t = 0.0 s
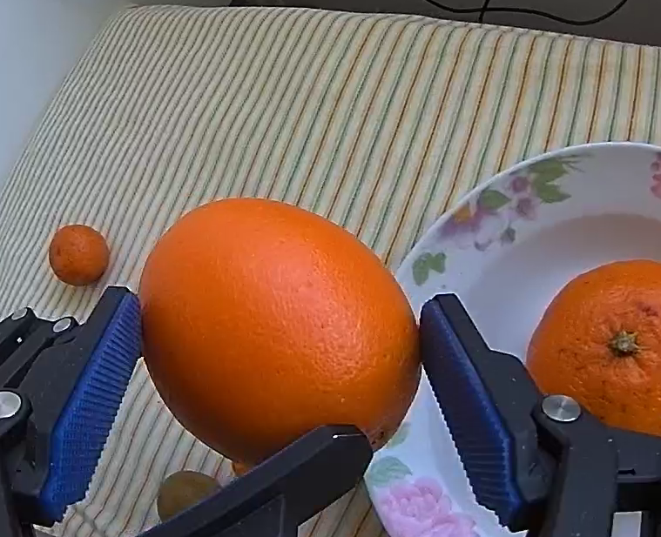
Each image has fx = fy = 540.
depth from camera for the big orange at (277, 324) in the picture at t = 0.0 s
Looks like 11 cm.
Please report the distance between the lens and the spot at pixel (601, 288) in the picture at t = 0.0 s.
That's 16 cm.
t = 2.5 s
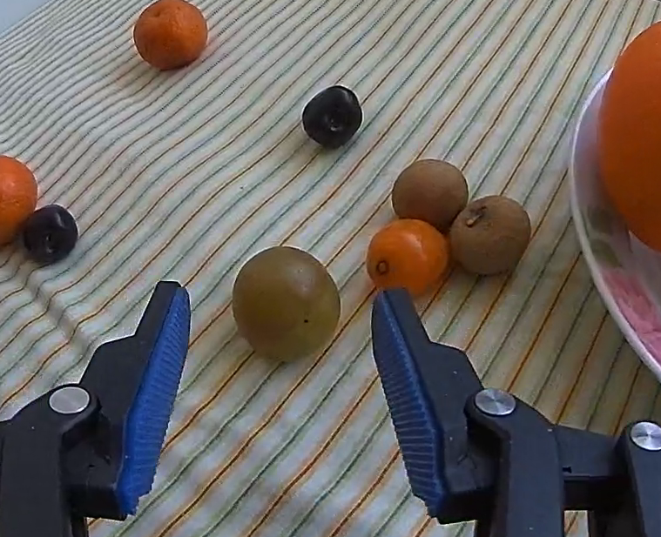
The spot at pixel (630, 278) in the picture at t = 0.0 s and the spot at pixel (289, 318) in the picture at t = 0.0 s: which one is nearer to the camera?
Looks like the spot at pixel (289, 318) in the picture at t = 0.0 s.
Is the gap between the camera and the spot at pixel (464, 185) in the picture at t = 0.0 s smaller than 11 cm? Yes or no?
no
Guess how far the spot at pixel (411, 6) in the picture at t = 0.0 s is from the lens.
Its depth is about 48 cm.
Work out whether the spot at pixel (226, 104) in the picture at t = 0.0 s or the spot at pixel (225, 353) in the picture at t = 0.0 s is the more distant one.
Farther: the spot at pixel (226, 104) in the picture at t = 0.0 s
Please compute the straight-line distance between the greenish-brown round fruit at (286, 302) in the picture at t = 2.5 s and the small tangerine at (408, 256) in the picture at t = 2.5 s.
Somewhere around 4 cm.
